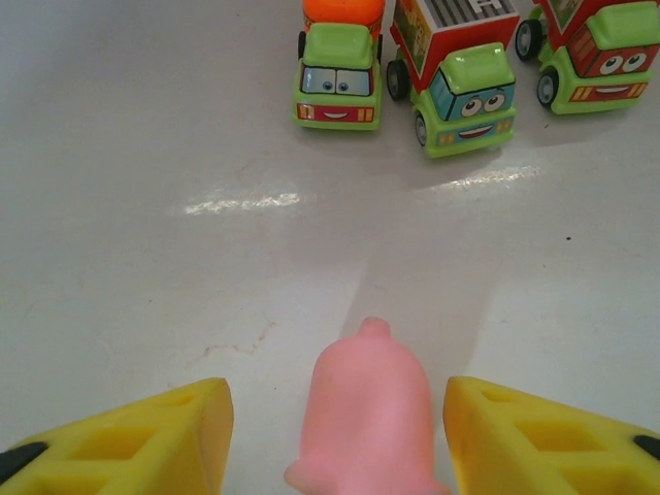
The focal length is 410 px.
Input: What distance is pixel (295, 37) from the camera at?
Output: It's 16.0 centimetres away.
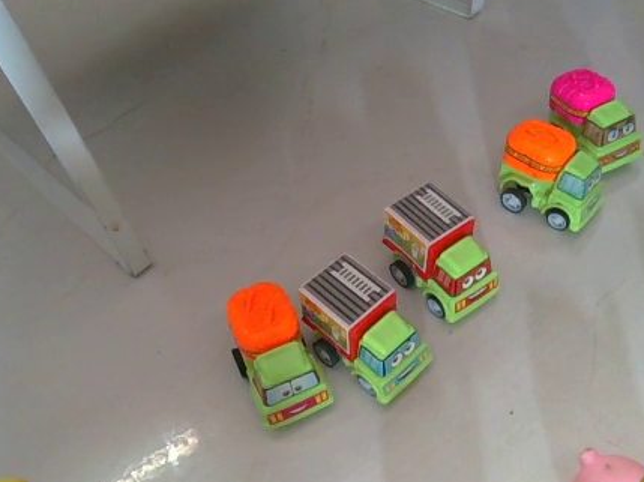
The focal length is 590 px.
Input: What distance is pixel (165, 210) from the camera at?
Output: It's 31.9 centimetres away.
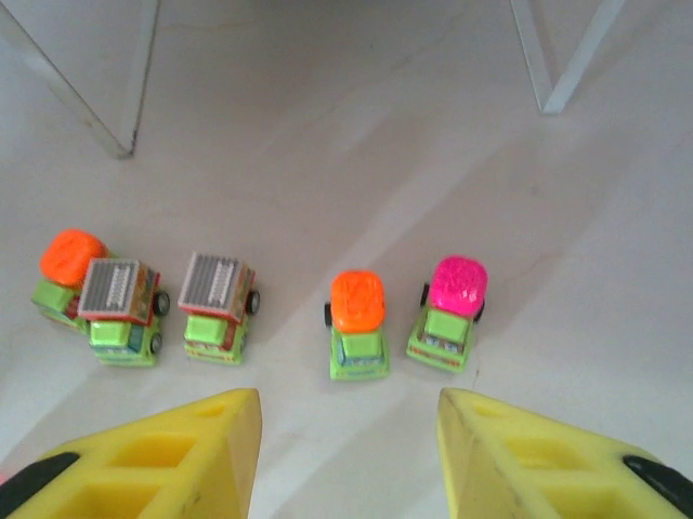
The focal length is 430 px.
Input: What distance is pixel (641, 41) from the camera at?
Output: It's 29.1 centimetres away.
